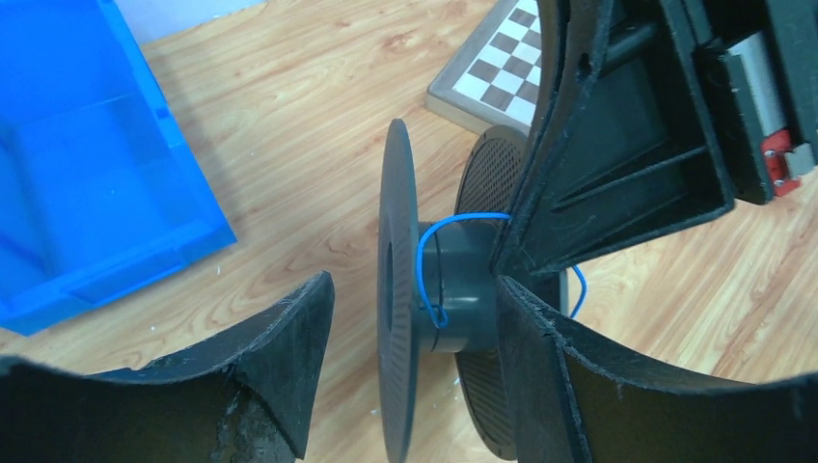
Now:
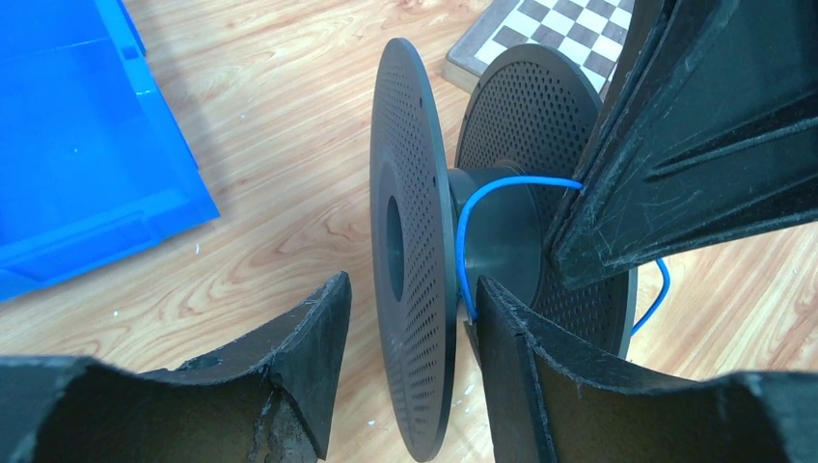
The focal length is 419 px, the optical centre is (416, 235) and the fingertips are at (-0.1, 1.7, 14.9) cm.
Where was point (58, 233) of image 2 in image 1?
[107, 263]
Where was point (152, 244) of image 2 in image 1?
[181, 268]
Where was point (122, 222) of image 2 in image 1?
[156, 251]
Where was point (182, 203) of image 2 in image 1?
[205, 232]
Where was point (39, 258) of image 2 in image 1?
[91, 284]
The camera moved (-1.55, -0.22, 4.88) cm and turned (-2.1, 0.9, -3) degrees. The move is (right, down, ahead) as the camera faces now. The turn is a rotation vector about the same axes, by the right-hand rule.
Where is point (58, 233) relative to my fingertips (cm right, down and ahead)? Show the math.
Match in image 1: (107, 263)
Lens distortion: small
Without the rotation = (107, 263) rotated by (2.1, -0.9, 3) degrees = (96, 231)
Parallax in x = 96 - 58 = 38 px
Pixels from centre = 96 - 416 = -320 px
Depth = (focal length * move right - pixels from centre * move ahead) / parallax = (419 * (-1.55) - (-320) * 4.88) / 38 = (-649.45 - (-1561.6)) / 38 = 912.15 / 38 = 24.0 cm
Right of the camera ~ -20.8 cm
Down from the camera ~ -0.1 cm
Offset = (right, down, depth) - fingertips = (-20.8, -0.1, 24.0) - (-0.1, 1.7, 14.9) = (-20.7, -1.8, 9.1) cm
If I closed now, would that point be between the fingertips? no
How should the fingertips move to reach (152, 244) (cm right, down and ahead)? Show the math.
Match in image 1: (181, 268)
Lens distortion: small
Without the rotation = (181, 268) rotated by (2.1, -0.9, 3) degrees = (172, 240)
Parallax in x = 172 - 152 = 20 px
Pixels from centre = 172 - 416 = -244 px
Depth = (focal length * move right - pixels from centre * move ahead) / parallax = (419 * (-1.55) - (-244) * 4.88) / 20 = (-649.45 - (-1190.72)) / 20 = 541.27 / 20 = 27.1 cm
Right of the camera ~ -17.3 cm
Down from the camera ~ 0.6 cm
Offset = (right, down, depth) - fingertips = (-17.3, 0.6, 27.1) - (-0.1, 1.7, 14.9) = (-17.2, -1.1, 12.2) cm
If I closed now, would that point be between the fingertips? no
